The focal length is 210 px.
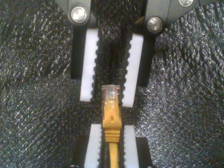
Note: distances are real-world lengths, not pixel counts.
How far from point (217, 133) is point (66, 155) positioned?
0.874 ft

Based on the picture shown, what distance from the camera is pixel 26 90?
385mm

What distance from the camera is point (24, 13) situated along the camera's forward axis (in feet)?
1.287

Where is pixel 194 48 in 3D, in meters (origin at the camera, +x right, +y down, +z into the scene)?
(0.141, -0.061, 0.380)

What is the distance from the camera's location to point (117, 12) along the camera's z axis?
387 mm

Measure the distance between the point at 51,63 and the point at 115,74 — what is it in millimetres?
116

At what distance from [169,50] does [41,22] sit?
23.8 centimetres

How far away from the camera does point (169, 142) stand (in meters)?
0.373

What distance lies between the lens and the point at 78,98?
380 mm

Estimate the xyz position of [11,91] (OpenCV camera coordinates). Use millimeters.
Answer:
(-185, 14, 386)

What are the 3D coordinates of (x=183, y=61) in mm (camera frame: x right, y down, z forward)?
(122, -38, 379)

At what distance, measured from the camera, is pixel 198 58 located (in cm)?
37.9

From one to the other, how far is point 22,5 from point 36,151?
0.299 m

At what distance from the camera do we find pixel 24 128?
381 mm

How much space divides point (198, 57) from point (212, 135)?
5.40 inches

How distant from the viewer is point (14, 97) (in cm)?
38.5

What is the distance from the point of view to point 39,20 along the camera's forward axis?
39.0cm

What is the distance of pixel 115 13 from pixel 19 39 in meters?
0.180
